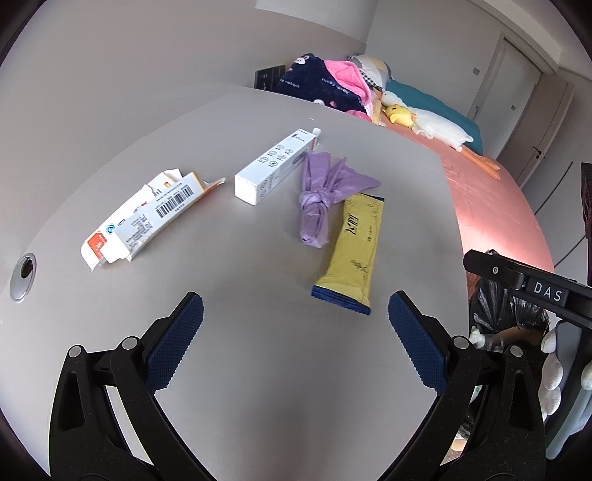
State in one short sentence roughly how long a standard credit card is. A standard credit card is about 8.6 cm long.
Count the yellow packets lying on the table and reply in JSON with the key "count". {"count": 1}
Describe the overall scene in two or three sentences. A gripper with two dark blue pads is held over a grey table that has a few small packages and a knotted piece of plastic on it. Behind the table is a bed with a pinkish cover, piled with fabrics and soft toys. A door stands in the background on the right.
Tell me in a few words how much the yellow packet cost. Can't tell from the photo.
